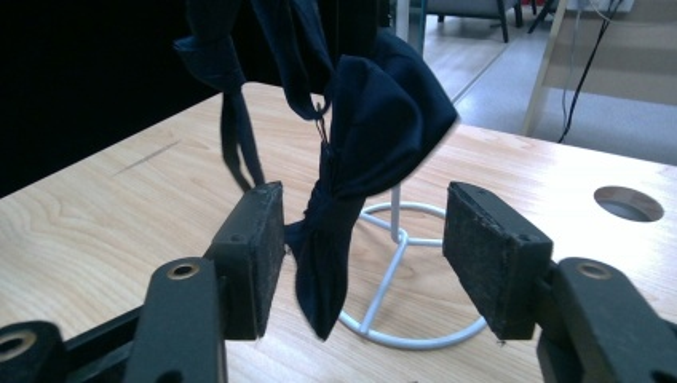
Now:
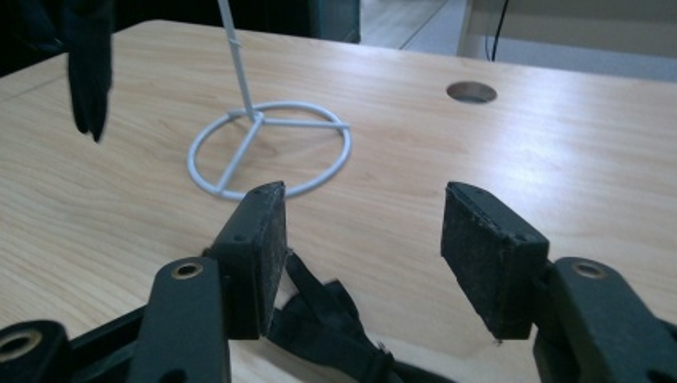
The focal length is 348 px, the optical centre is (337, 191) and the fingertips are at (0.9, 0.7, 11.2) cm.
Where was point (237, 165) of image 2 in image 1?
[381, 296]
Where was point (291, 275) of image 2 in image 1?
out of view
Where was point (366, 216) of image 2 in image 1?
out of view
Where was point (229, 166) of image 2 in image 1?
[375, 298]
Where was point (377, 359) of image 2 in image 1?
out of view
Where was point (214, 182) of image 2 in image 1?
[358, 316]
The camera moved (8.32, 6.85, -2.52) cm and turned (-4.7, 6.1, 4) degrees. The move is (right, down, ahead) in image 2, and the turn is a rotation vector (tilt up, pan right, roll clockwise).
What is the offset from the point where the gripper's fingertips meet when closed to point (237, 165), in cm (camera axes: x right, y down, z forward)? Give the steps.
Match in image 1: (381, 296)
Lens distortion: small
Without the rotation = (381, 296) rotated by (4.7, -6.1, -4) degrees = (349, 263)
Shift in x = 349 − 237 = 112 px
Pixels from centre = 349 − 337 = 12 px
Depth = (focal length × move right − pixels from centre × move ahead) ÷ shift = (348 × 8.32 − 12 × (-2.52)) ÷ 112 = (2895.36 − (-30.24)) ÷ 112 = 2925.6 ÷ 112 = 26.1 cm
Right of the camera = (x − centre x) × depth ÷ focal length = (237 − 337) × 26.1 ÷ 348 = -7.5 cm
Down from the camera = (y − centre y) × depth ÷ focal length = (165 − 191) × 26.1 ÷ 348 = -1.9 cm
From the fingertips = (right, down, depth) − fingertips = (-7.5, -1.9, 26.1) − (0.9, 0.7, 11.2) = (-8.4, -2.6, 14.9) cm
Between the fingers? no
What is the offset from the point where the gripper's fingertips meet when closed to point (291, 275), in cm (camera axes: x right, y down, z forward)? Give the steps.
Match in image 1: out of view, so can't triangulate
Depth ≈ 18.9 cm
Right of the camera = (x − centre x) × depth ÷ focal length = (291 − 337) × 18.9 ÷ 348 = -2.5 cm
Down from the camera = (y − centre y) × depth ÷ focal length = (275 − 191) × 18.9 ÷ 348 = 4.6 cm
From the fingertips = (right, down, depth) − fingertips = (-2.5, 4.6, 18.9) − (0.9, 0.7, 11.2) = (-3.4, 3.9, 7.7) cm
Between the fingers? no
